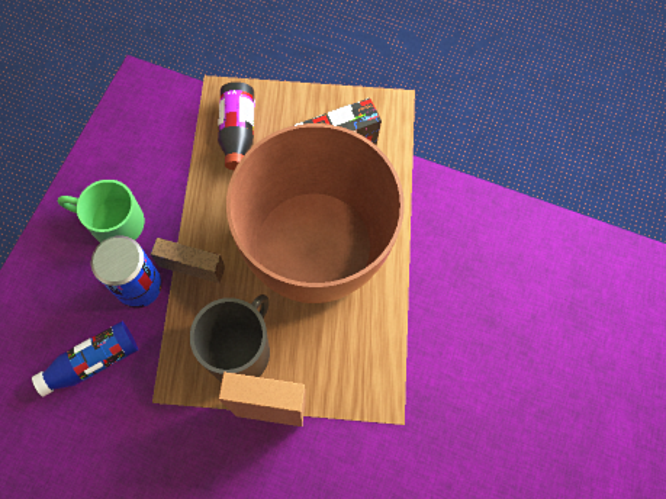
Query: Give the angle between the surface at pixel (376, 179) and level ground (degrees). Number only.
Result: 85
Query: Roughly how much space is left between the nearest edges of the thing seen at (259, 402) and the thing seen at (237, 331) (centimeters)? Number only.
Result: 0.9
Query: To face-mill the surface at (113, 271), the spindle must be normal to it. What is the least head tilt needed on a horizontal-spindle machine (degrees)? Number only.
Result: 90
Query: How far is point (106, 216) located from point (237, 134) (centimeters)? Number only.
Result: 22.7
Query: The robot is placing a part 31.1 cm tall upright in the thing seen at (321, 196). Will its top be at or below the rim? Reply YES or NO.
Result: NO
